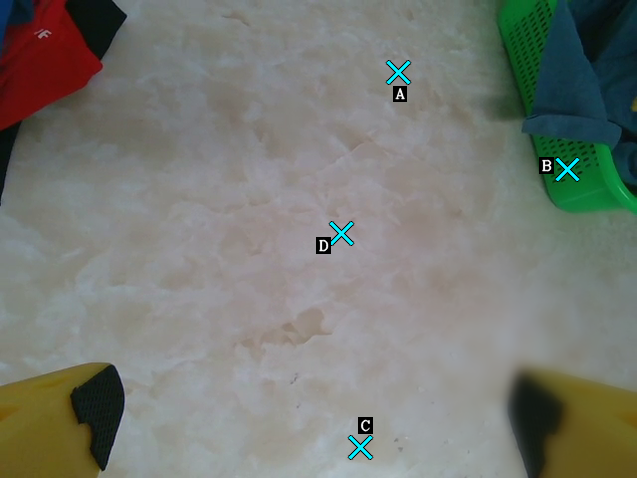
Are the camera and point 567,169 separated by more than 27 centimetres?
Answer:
yes
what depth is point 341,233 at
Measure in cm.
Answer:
approx. 37.4 centimetres
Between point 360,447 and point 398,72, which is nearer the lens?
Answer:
point 360,447
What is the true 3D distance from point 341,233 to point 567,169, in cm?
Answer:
approx. 28.8 centimetres
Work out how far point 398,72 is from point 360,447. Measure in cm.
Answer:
approx. 39.7 centimetres
